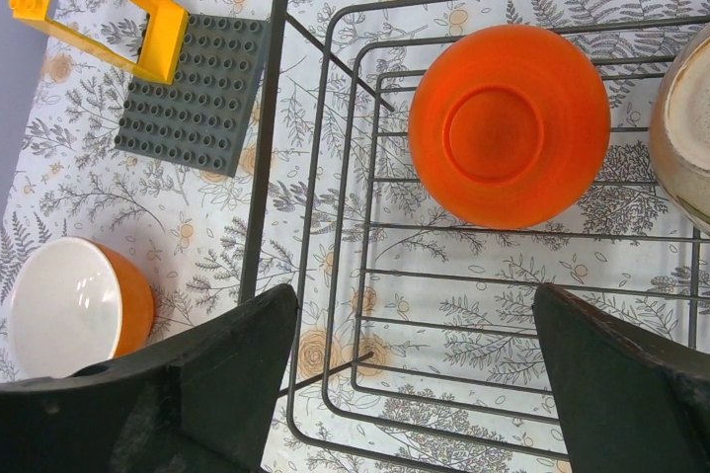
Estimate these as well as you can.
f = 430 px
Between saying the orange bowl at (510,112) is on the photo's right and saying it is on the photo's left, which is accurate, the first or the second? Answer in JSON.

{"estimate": "the first"}

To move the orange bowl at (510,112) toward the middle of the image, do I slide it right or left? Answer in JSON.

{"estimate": "left"}

